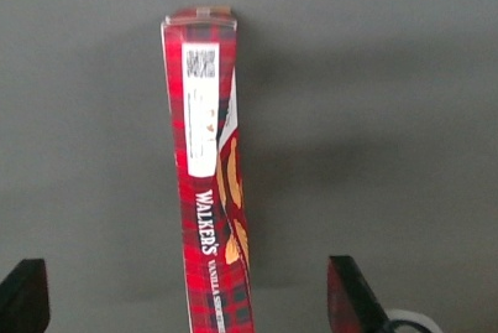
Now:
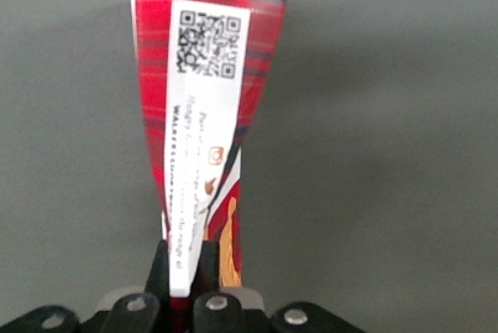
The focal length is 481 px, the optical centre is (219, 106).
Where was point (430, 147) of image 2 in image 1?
[399, 120]
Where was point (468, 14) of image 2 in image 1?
[425, 23]
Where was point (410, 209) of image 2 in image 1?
[385, 166]
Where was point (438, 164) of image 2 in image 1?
[404, 132]
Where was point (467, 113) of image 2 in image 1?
[426, 95]
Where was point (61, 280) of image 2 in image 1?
[127, 215]
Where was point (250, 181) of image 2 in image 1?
[267, 143]
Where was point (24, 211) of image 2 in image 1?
[102, 163]
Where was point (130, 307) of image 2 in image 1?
on the gripper
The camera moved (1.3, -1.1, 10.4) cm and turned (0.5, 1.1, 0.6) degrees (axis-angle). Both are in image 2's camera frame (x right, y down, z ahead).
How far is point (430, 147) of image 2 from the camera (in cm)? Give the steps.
Match in image 1: (399, 120)
Lens distortion: small
Corrected for the turn = (399, 120) rotated by (-0.5, -1.1, -0.6) degrees = (389, 122)
Shift in x = 389 - 430 = -41 px
Pixels from centre = 389 - 219 = 170 px
Depth = (focal length * move right - pixels from centre * move ahead) / shift = (481 * 1.3 - 170 * 10.4) / (-41) = (625.3 - 1768) / (-41) = -1142.7 / (-41) = 27.9 cm
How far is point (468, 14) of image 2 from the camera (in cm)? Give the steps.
Match in image 1: (425, 23)
Lens distortion: small
Corrected for the turn = (425, 23) rotated by (-0.5, -1.1, -0.6) degrees = (413, 26)
Shift in x = 413 - 468 = -55 px
Pixels from centre = 413 - 219 = 194 px
Depth = (focal length * move right - pixels from centre * move ahead) / shift = (481 * 1.3 - 194 * 10.4) / (-55) = (625.3 - 2017.6) / (-55) = -1392.3 / (-55) = 25.3 cm
